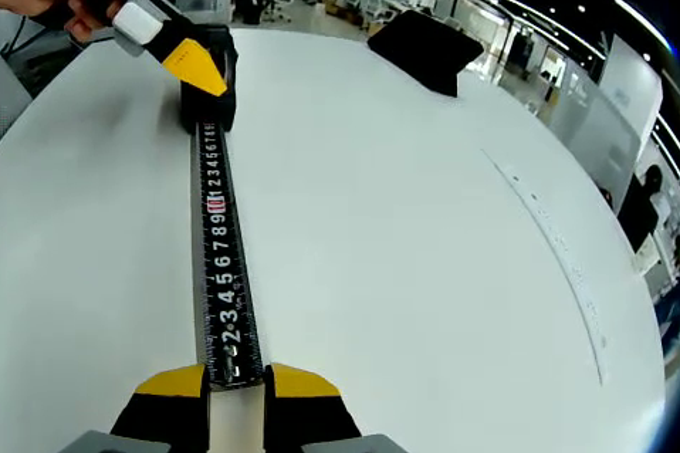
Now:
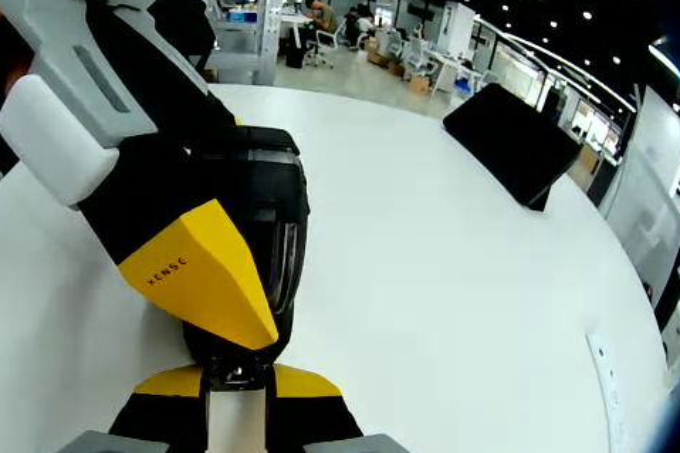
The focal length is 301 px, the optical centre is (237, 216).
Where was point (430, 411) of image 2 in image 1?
[339, 158]
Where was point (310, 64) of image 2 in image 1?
[267, 20]
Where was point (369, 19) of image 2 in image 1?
out of view
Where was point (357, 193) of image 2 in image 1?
[285, 74]
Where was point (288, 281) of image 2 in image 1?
[228, 63]
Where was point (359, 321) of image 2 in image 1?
[284, 120]
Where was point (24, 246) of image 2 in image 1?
[66, 118]
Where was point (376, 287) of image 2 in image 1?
[296, 109]
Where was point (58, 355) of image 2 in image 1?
[103, 149]
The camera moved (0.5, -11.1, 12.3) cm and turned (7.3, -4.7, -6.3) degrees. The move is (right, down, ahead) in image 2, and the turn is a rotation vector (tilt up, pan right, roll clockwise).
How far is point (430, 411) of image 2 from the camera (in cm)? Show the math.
Same point in image 1: (339, 158)
Lens distortion: too large to triangulate
Estimated depth: about 11.0 cm
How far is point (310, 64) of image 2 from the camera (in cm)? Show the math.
Same point in image 1: (267, 20)
Lens distortion: too large to triangulate
Estimated depth: about 359.3 cm
